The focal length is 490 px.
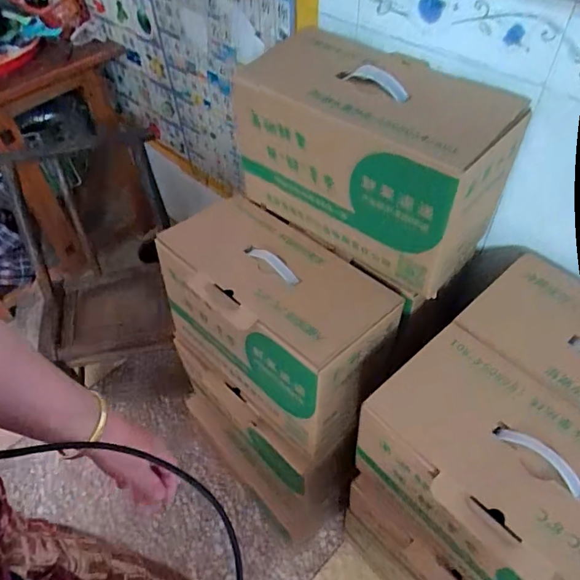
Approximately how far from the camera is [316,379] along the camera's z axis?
63.7 centimetres

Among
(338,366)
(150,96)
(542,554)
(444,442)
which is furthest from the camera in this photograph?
(150,96)

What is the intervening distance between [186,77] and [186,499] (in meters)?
1.012

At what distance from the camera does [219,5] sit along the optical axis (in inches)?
36.60

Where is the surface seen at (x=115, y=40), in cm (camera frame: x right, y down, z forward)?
(-47.2, -67.6, 132.5)

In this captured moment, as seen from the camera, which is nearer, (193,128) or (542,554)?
(542,554)

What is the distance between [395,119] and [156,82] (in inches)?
35.08

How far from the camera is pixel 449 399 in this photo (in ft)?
1.981

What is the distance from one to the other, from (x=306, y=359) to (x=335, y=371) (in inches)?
1.81

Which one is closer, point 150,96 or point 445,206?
point 445,206

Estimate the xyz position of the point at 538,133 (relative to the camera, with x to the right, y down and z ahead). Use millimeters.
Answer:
(346, -218, 682)

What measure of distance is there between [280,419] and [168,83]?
0.919 meters

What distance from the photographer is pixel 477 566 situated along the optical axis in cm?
60.7

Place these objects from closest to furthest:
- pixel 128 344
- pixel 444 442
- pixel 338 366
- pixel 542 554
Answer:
pixel 542 554 < pixel 444 442 < pixel 338 366 < pixel 128 344

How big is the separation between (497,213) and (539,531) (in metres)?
0.473

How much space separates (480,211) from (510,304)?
0.459 ft

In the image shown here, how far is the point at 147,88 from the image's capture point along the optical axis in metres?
1.357

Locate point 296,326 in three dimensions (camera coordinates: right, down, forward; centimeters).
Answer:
(0.8, 4.8, 64.4)

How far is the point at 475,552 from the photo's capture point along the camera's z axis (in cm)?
58.6

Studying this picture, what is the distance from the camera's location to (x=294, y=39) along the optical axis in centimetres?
70.9

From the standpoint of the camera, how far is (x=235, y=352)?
0.758 metres

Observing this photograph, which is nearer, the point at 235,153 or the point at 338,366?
the point at 338,366

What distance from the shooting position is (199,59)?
1076 mm
